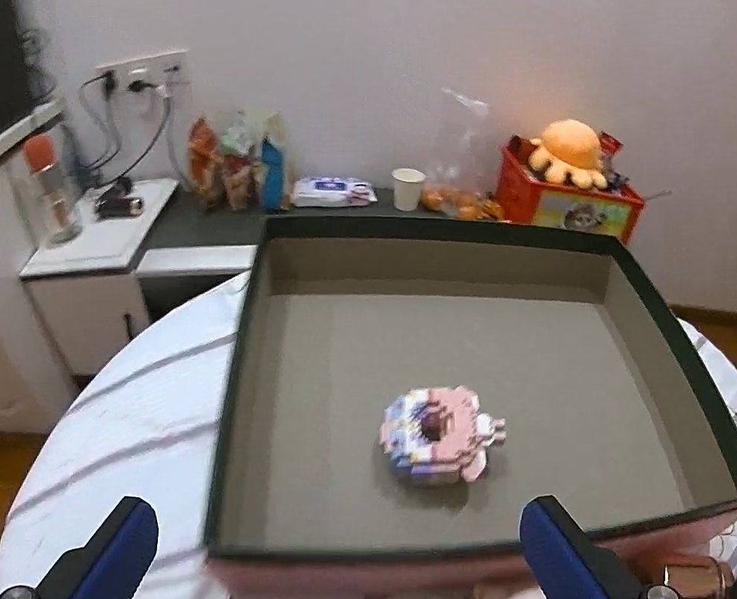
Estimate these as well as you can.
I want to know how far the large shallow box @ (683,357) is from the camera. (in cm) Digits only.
25.1

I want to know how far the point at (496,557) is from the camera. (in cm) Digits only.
15.3

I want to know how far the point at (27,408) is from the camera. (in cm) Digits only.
90.4

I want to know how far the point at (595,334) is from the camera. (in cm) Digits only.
32.8

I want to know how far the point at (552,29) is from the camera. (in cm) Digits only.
91.4

